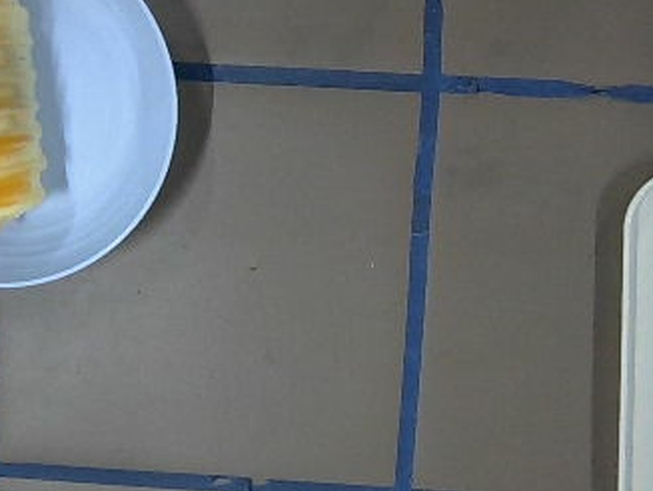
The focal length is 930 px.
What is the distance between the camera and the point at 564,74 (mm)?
495 millimetres.
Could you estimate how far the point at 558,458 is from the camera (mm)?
529 millimetres.
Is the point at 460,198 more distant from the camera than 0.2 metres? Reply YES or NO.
YES.
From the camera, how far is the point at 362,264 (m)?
0.520 metres.
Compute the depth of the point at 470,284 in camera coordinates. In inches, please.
20.4 inches.
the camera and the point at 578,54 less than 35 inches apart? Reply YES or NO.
YES.
